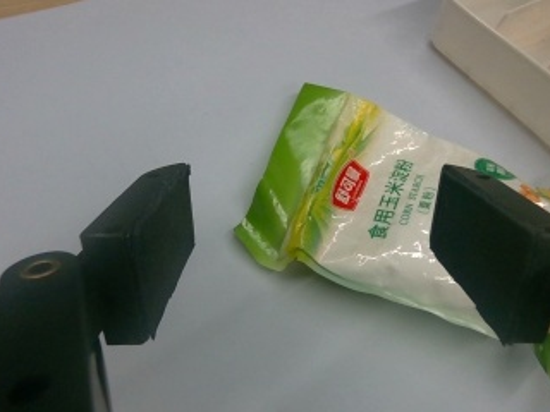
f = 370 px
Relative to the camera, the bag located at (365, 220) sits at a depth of 0.216 m.
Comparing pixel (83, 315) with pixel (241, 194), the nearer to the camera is pixel (83, 315).
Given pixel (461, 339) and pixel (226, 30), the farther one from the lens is pixel (226, 30).
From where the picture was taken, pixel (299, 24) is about 0.338 m away.
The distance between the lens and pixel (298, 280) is 0.214 m.
